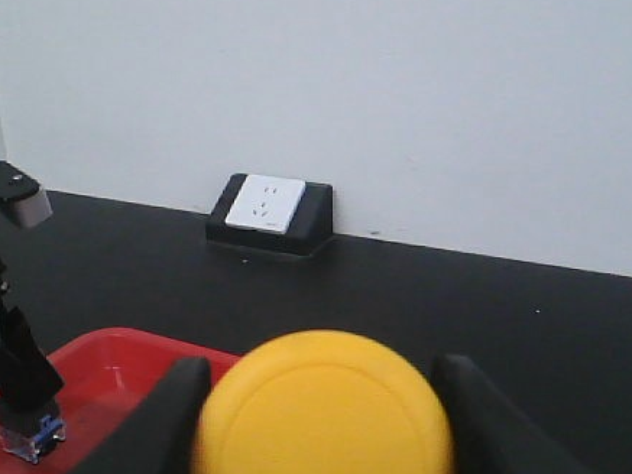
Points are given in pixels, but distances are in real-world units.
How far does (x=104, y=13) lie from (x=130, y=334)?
0.546 metres

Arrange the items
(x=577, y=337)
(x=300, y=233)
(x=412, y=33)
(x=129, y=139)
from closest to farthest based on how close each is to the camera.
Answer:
1. (x=577, y=337)
2. (x=412, y=33)
3. (x=300, y=233)
4. (x=129, y=139)

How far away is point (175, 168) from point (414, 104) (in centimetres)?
37.7

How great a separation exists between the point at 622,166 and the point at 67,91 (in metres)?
0.780

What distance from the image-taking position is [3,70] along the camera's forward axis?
1.115 metres

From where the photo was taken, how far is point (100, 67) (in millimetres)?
1037

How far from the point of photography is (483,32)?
804 mm

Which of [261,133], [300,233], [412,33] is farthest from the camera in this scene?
[261,133]

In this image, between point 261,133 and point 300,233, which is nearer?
point 300,233

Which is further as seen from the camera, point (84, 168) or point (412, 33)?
point (84, 168)

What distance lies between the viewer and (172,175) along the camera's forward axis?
1.057 m

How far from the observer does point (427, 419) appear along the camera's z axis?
4.05 inches

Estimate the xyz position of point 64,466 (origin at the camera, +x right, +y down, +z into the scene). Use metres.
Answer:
(-0.185, 0.168, 0.531)

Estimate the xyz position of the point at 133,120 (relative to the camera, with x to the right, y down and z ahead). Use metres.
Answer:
(-0.267, -0.170, 1.048)

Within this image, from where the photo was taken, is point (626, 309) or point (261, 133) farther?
point (261, 133)

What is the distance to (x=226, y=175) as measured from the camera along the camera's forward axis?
1.018 meters

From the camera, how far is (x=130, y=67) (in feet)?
3.333

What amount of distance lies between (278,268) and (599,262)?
381mm

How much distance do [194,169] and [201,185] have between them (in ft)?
0.083

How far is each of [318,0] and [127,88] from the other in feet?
1.073

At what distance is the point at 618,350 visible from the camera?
0.684 meters

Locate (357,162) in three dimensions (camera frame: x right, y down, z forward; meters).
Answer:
(0.054, -0.097, 0.926)

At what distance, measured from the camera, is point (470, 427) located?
0.095 meters
